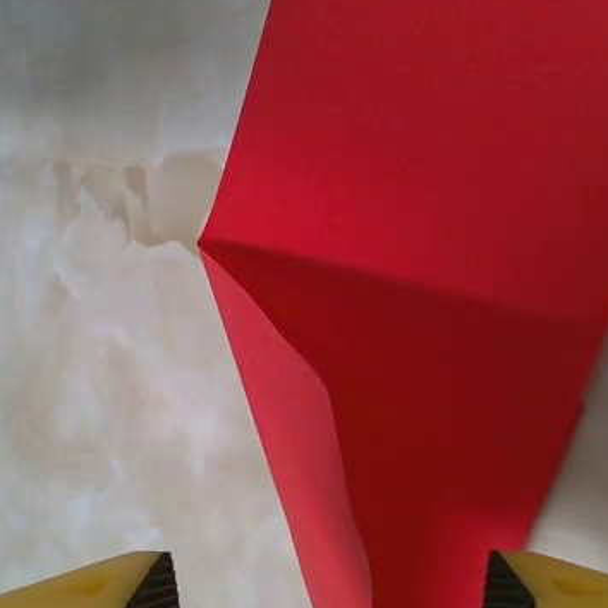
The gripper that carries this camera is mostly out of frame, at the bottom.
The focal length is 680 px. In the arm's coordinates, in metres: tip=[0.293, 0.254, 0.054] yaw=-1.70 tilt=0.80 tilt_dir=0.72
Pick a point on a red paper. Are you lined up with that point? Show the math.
Red paper: pixel (478, 81)
Spot straight below the gripper: (467, 525)
Error right in the picture ≈ 0.004 m
Error up in the picture ≈ 0.083 m
Picture right, in the arm's axes = (cos(yaw), sin(yaw)) = (cos(-1.70), sin(-1.70)) = (-0.129, -0.992)
Picture up, in the arm's axes = (-sin(yaw), cos(yaw)) = (0.992, -0.129)
Move = error right × picture right + error up × picture up = 0.004 × (-0.129, -0.992) + 0.083 × (0.992, -0.129) = (0.082, -0.015) m
Goal = tip + move = (0.293, 0.254) + (0.082, -0.015) = (0.375, 0.239) m
Distance to move = √(0.082² + (-0.015)²) = 0.083 m
Lined up (within 0.02 m)? 0.083 ≥ 0.02, so no
